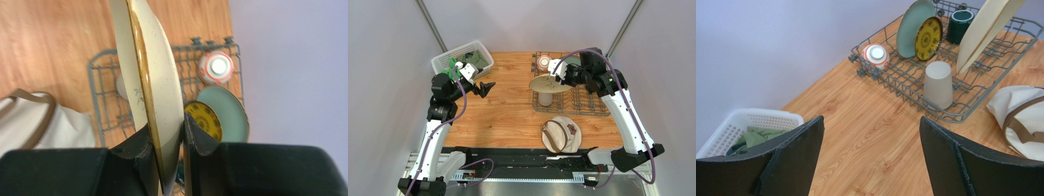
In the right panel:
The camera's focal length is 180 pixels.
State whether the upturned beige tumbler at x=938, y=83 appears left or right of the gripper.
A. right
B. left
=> A.
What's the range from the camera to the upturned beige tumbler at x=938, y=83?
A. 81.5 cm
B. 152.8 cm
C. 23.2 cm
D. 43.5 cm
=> D.
